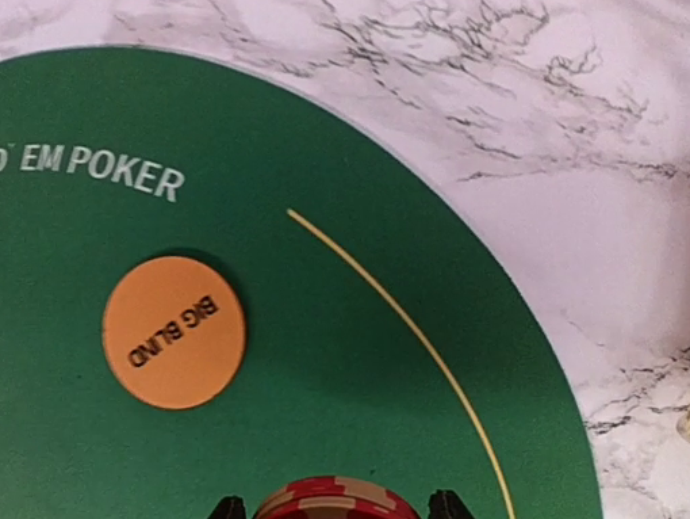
Input: Estimate, in the real 3D scene, the distance from the orange disc at pixel [173, 332] to pixel [148, 315].
Output: 1.1 centimeters
Input: Is the orange disc at pixel [173, 332] more distant from the camera than 20 centimeters? Reply YES or NO.
Output: NO
Input: What's the distance from my viewpoint to pixel [635, 485]?
Output: Maybe 14.4 centimeters.
Input: Guess how far pixel [148, 315] is from the lens.
Output: Close to 14.1 centimeters.
Input: What's the distance from my viewpoint to pixel [60, 389]?
Output: 14.0 centimeters or so.
